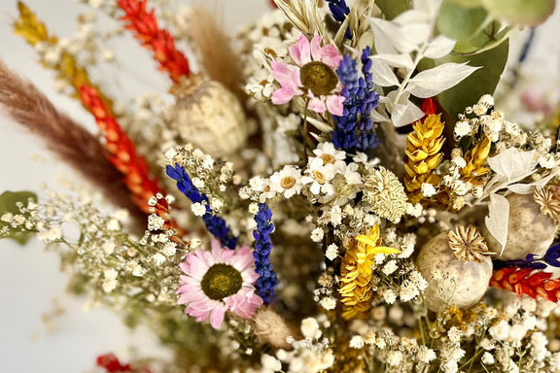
Estimate the distance between the camera and the poppy seed pod at <208, 116>. Report lengths in millimeters. Number only. -> 377
the poppy seed pod at <208, 116> broader than 49 millimeters
True or false? -> False.
